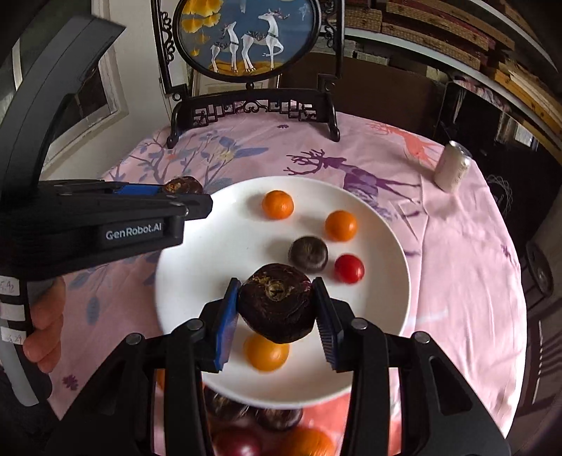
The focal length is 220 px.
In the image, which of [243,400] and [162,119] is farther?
[162,119]

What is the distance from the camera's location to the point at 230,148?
391 mm

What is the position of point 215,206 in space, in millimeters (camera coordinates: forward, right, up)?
(257, -76, 28)

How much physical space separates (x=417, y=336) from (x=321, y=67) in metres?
1.194

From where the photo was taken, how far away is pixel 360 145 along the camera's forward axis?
41.0 cm

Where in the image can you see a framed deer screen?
(245, 39)

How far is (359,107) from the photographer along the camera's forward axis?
91.3 centimetres

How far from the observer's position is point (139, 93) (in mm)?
921

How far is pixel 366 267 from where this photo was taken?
21.9 cm

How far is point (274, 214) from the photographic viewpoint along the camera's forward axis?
0.825 ft

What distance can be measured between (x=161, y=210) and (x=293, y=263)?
0.155 metres

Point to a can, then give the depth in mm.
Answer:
[451, 166], 285 mm

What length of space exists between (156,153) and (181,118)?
103mm

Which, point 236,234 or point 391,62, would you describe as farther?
point 391,62

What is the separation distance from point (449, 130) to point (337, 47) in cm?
80.5

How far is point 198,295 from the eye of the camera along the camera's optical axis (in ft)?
0.665

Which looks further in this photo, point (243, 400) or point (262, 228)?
point (262, 228)

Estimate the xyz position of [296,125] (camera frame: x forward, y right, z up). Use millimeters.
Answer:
(463, 43, 242)

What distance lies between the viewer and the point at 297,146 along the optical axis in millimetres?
393
